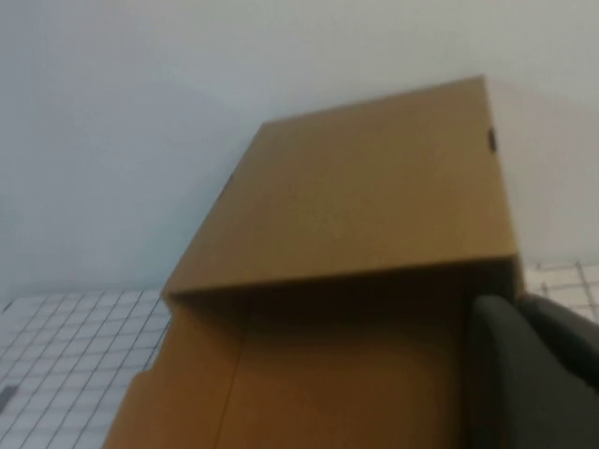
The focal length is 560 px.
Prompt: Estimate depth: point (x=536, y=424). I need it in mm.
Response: around 47 mm

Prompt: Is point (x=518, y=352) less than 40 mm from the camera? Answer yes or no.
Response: no

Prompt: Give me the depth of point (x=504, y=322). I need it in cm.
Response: around 9.3 cm

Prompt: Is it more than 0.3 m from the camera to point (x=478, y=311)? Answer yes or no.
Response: no

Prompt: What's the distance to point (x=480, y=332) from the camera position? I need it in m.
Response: around 0.104 m

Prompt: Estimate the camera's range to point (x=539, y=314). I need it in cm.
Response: around 9.9 cm

